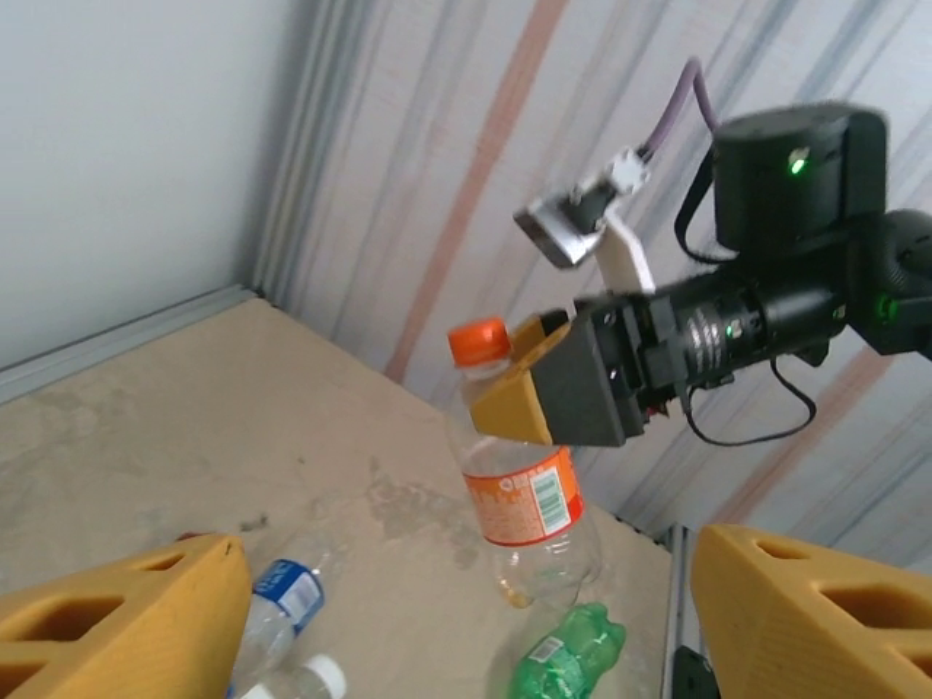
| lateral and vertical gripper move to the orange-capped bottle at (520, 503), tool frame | 3 cm to the right / 13 cm down. |
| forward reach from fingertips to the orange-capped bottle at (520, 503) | 15 cm. |
